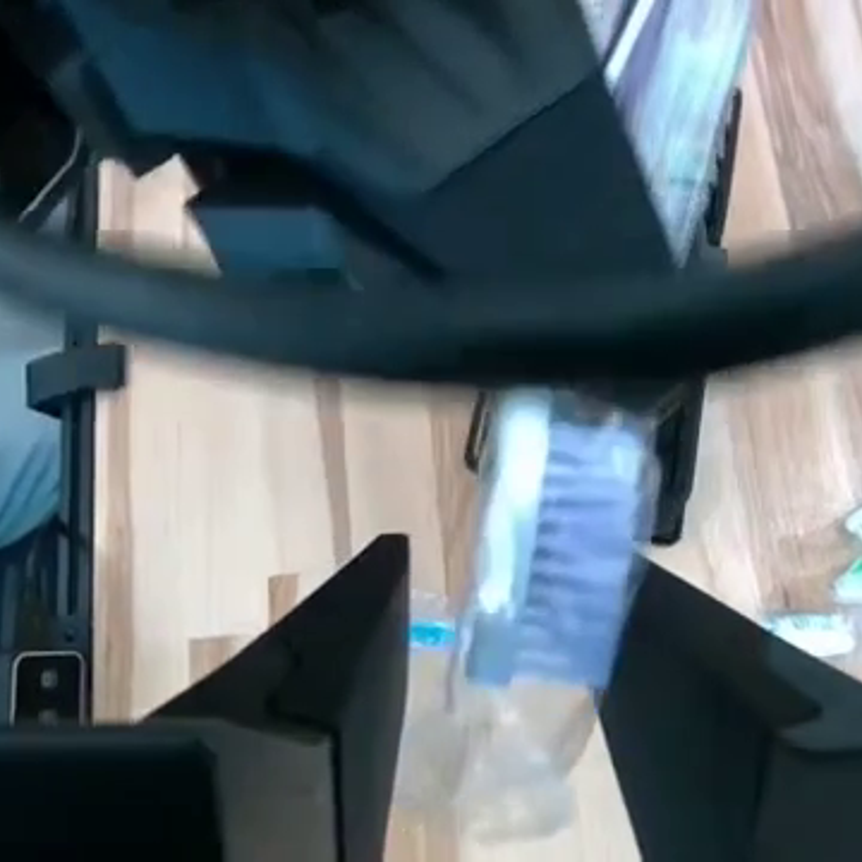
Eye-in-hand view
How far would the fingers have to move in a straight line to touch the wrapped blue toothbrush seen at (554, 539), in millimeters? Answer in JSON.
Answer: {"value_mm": 14}
